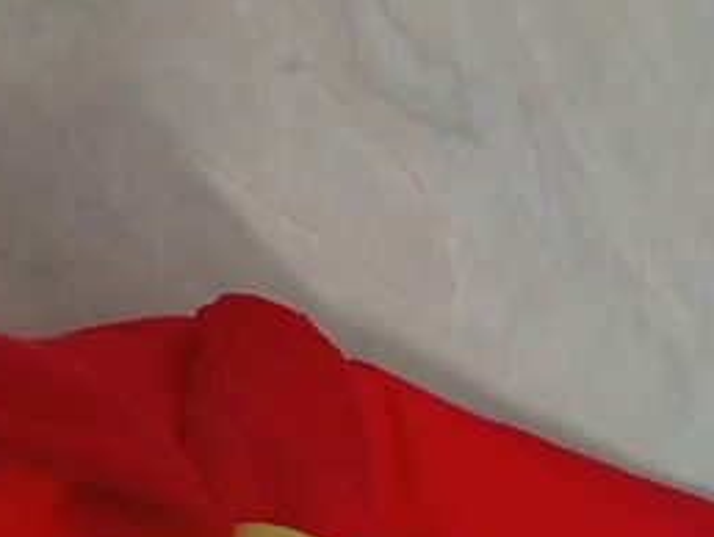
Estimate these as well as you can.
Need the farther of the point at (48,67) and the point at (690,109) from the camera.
point at (690,109)
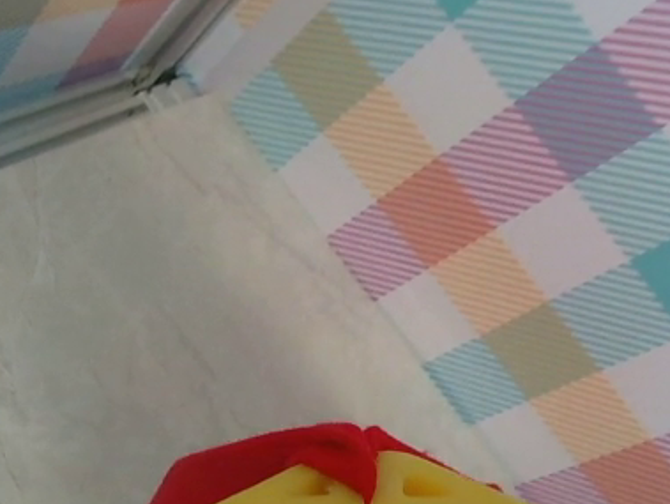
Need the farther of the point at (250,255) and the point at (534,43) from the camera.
point at (250,255)
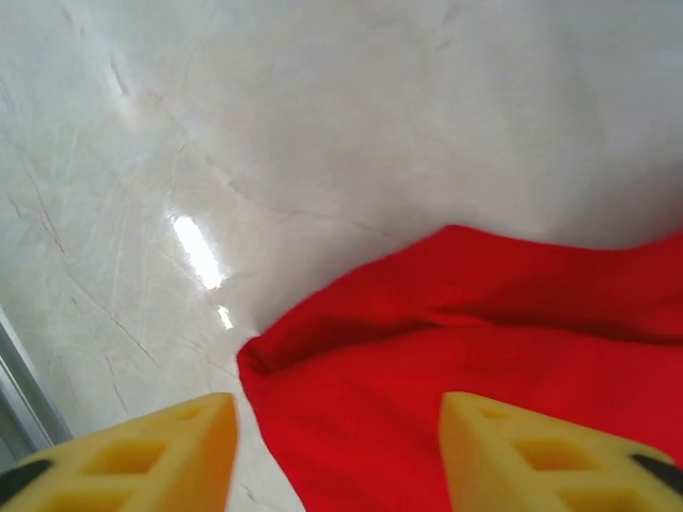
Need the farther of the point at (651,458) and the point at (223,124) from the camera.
point at (223,124)
